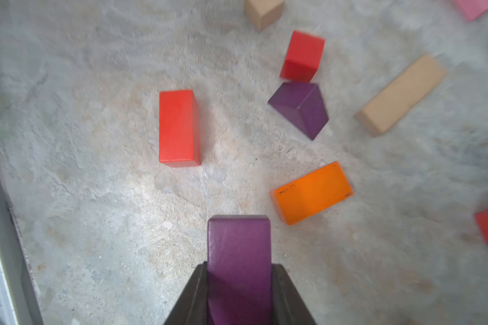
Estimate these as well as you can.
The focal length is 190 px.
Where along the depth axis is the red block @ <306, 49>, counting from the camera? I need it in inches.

6.8

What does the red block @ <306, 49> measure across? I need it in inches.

1.2

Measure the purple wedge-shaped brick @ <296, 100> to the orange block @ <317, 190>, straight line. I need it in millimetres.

76

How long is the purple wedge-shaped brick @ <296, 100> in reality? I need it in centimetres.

5.6

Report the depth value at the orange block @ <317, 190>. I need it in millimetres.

155

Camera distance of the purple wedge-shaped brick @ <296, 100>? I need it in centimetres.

17.2

